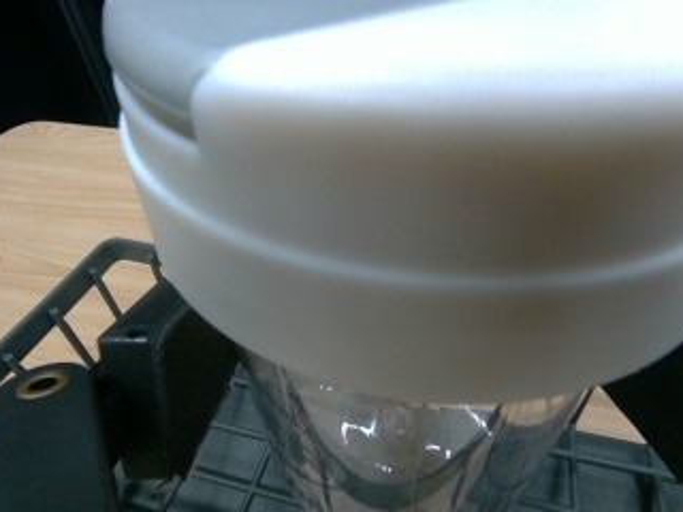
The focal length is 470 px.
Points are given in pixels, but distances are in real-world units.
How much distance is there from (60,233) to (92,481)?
14.31 inches

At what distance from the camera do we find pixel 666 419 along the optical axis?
0.07 meters

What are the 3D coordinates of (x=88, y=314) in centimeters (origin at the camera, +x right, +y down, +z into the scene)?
(-15.7, 3.6, 29.4)

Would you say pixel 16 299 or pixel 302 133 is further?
pixel 16 299

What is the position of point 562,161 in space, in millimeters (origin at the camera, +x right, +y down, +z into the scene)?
(18, -8, 37)

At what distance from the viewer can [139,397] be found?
69 mm

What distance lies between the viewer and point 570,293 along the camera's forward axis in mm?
44

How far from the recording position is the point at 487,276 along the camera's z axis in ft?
0.14

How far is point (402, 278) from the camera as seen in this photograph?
0.04m

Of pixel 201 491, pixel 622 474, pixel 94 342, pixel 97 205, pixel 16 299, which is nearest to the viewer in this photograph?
pixel 622 474

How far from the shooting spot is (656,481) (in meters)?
0.17

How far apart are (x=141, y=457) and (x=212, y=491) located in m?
0.14

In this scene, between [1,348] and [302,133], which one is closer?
[302,133]

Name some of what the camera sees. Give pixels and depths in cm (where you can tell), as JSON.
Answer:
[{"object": "clear shaker bottle", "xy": [413, 442]}, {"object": "wide white lid", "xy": [455, 214], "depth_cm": 4.0}]

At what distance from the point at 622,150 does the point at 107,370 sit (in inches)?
2.75

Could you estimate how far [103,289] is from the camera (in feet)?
0.58

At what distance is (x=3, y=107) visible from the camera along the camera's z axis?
3.274ft

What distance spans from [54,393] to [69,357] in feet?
0.79
